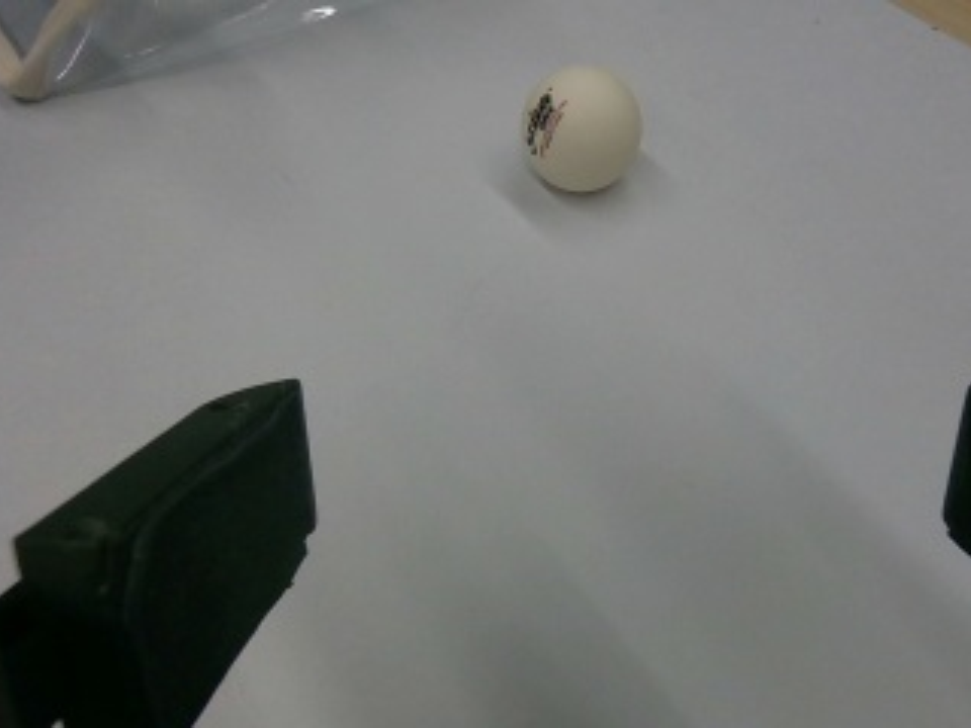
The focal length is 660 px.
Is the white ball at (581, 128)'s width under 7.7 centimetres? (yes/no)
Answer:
Yes.
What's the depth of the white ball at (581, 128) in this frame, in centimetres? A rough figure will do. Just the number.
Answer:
20
